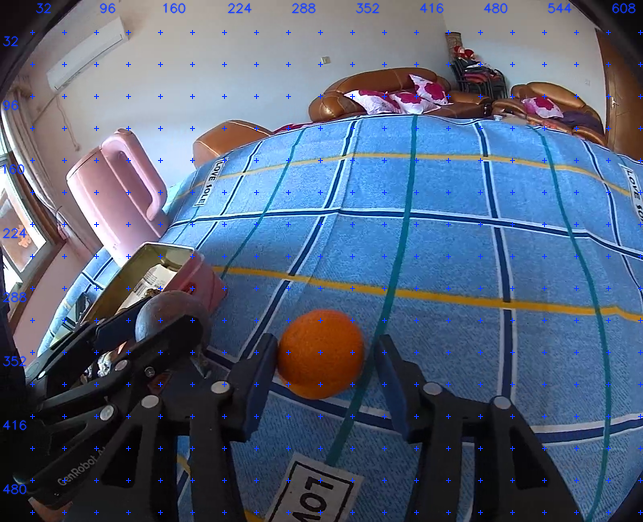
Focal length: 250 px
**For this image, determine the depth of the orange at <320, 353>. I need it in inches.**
Approx. 4.0 inches

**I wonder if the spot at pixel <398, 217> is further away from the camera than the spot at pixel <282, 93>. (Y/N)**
N

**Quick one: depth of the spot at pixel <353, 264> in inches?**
Approx. 7.0 inches

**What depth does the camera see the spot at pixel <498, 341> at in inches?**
Approx. 4.3 inches

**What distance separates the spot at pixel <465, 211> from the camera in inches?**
Approx. 6.9 inches

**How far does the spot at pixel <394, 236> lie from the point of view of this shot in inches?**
Approx. 7.3 inches

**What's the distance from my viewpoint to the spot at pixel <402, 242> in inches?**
Approx. 7.0 inches

